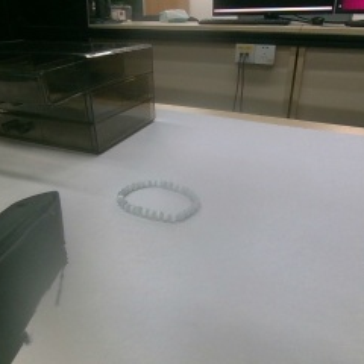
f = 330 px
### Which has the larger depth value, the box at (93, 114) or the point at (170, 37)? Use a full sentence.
Of the pair the box at (93, 114) and the point at (170, 37), the one farther out is the point at (170, 37).

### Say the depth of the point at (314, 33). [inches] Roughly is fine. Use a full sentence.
The distance from the camera to the point at (314, 33) is 51 in.

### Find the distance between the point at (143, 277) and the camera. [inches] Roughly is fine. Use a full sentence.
In this image, the depth of the point at (143, 277) is roughly 8 in.

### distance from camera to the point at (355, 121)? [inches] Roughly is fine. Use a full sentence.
The point at (355, 121) is at a depth of 54 in.

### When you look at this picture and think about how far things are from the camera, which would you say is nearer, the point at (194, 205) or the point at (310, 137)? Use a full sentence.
Comparing how far the point at (194, 205) and the point at (310, 137) are from the camera, the nearer is the point at (194, 205).

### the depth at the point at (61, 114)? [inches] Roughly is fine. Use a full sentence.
From the viewpoint of this photo, the point at (61, 114) is 14 in away.

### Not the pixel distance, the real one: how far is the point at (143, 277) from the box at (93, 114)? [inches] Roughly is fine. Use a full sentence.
The distance of the point at (143, 277) from the box at (93, 114) is about 8 in.

